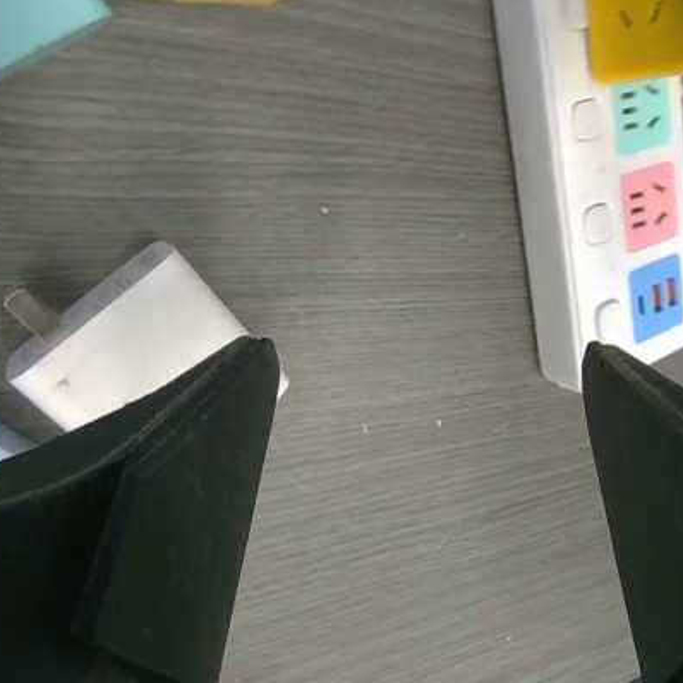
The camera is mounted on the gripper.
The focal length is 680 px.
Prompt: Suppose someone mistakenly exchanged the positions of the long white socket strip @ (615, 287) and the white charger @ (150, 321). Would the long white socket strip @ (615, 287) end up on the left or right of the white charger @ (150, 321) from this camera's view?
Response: left

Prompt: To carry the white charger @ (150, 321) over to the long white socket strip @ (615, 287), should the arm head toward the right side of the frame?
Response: yes

